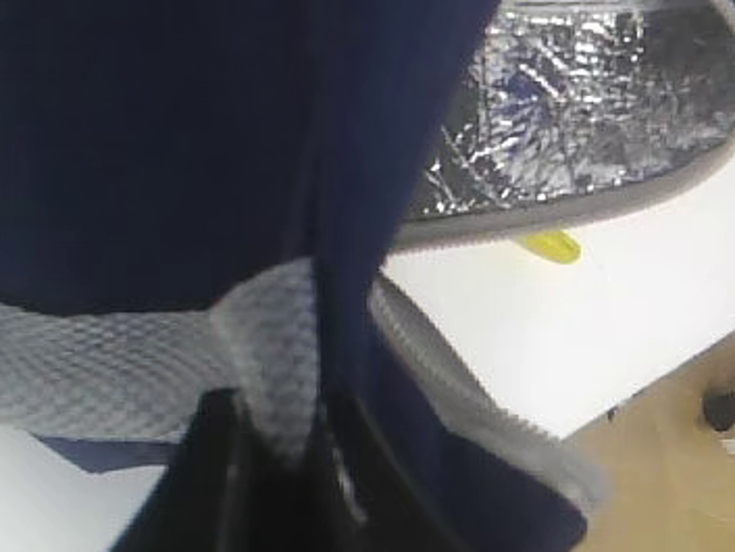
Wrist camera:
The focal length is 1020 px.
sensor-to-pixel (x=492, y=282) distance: 0.36 m
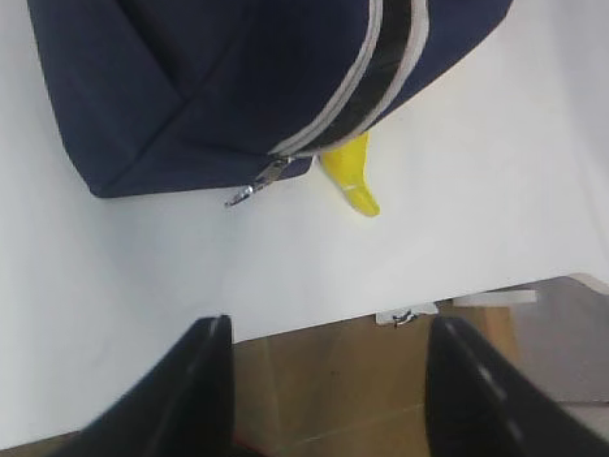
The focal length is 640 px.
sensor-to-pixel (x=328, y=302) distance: 0.41 m
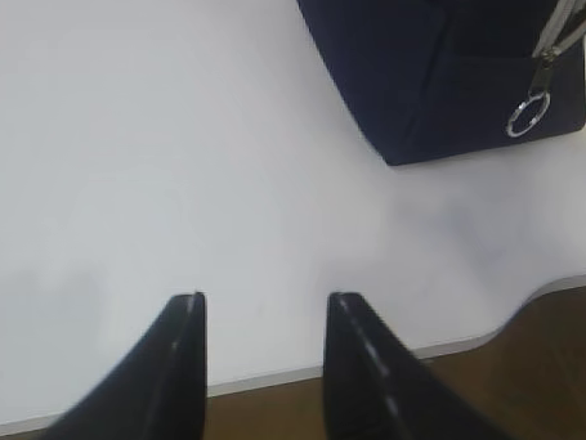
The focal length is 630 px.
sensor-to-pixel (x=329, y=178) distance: 0.43 m
